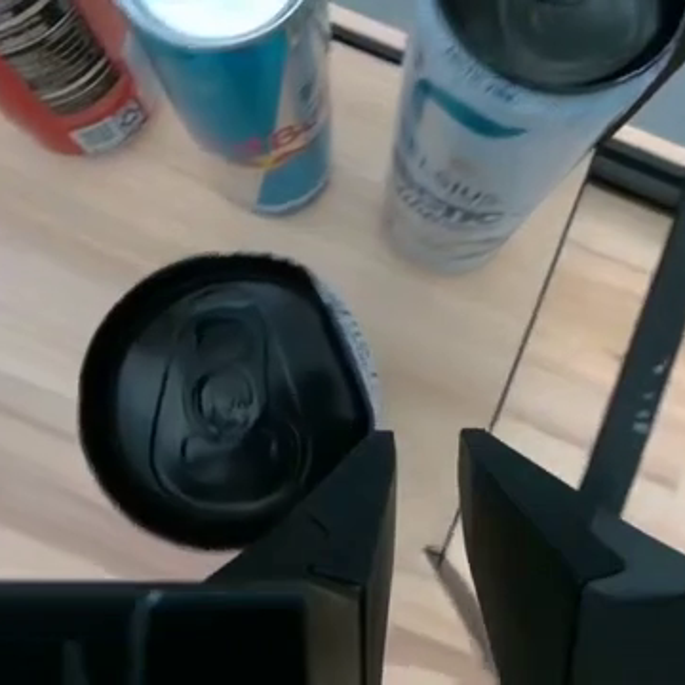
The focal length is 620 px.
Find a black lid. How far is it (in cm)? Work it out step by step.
Pixel: (562, 46)
Endpoints: (465, 46), (666, 46)
Size in pixels = 666 - 465 = 201 px
Real size: about 4.2 cm
Distance = focal length * real size / size in pixels = 620 * 4.2 / 201 = 13.0 cm
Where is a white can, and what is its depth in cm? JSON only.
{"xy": [495, 136], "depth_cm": 14.0}
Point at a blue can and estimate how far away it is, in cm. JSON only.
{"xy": [236, 50], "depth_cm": 14.7}
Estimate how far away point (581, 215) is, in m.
0.325
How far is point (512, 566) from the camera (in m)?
0.076
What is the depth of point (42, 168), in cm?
27.5
